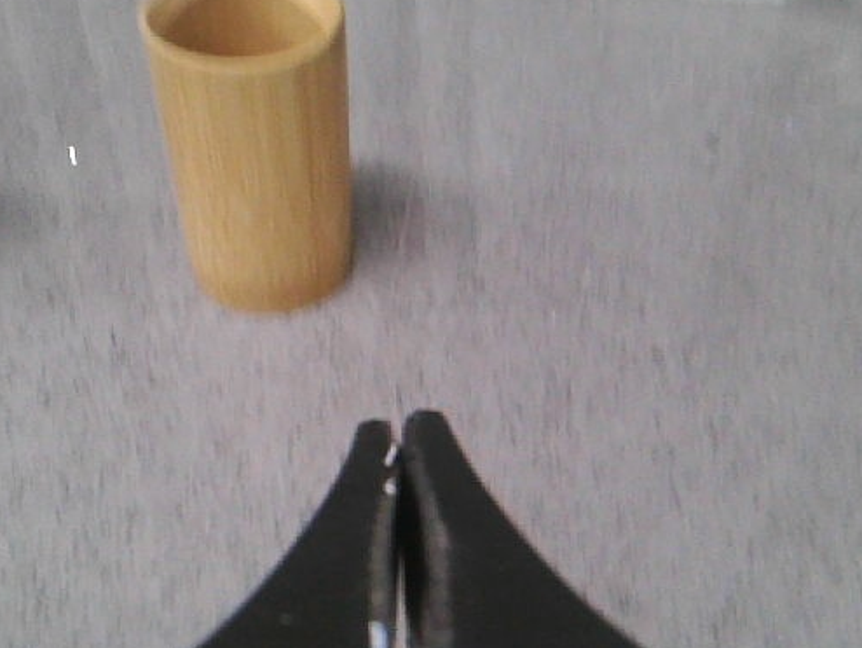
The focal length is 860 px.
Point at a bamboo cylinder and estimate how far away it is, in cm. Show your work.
Location: (245, 35)
Opposite edges: (166, 139), (346, 131)
Size in the image = √((346 − 166)² + (139 − 131)²) = 180 px
Real size ≈ 7.2 cm
Depth = focal length × real size ÷ size in the image = 860 × 7.2 ÷ 180 = 34.4 cm
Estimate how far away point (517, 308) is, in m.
0.403
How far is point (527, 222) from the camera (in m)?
0.450
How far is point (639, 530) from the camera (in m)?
0.319
